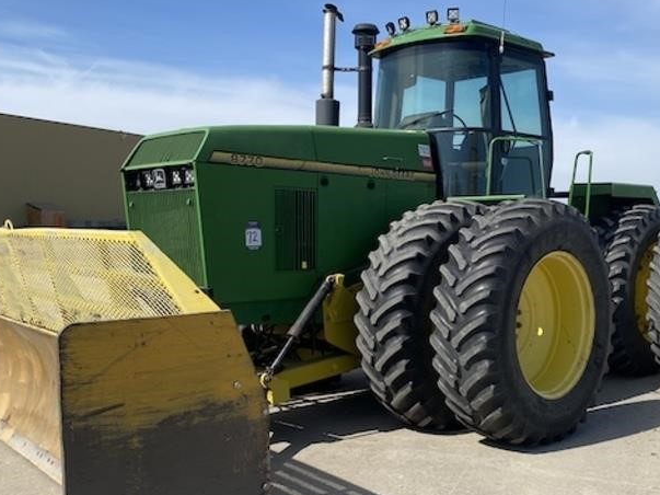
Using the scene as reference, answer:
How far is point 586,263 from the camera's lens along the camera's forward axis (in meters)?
5.57

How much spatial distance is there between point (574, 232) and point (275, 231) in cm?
195

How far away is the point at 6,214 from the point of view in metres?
39.7

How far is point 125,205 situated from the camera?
5.62 metres

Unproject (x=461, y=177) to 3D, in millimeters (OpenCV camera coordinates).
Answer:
(1000, -525, 6325)

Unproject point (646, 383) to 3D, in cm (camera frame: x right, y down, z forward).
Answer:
(278, 120, 714)

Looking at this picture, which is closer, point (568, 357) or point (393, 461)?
point (393, 461)

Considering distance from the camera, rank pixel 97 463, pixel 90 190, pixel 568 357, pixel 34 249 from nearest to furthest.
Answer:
1. pixel 97 463
2. pixel 34 249
3. pixel 568 357
4. pixel 90 190

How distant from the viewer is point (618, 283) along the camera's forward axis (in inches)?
277

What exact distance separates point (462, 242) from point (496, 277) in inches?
13.0

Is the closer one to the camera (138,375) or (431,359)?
(138,375)

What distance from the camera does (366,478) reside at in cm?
440

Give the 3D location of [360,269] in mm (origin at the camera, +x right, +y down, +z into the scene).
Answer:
(215, 158, 5755)

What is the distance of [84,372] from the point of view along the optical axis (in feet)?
9.72

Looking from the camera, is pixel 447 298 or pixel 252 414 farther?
pixel 447 298

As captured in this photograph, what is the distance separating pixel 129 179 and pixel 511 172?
3.00 metres

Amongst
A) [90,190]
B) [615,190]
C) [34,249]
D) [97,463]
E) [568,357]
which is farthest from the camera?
[90,190]

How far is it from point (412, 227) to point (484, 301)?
715 mm

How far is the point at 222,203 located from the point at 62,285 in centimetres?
111

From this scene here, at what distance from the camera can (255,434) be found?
327 cm

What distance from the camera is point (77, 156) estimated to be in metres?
42.9

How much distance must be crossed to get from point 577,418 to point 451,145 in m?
2.30

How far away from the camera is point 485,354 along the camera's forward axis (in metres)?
4.64
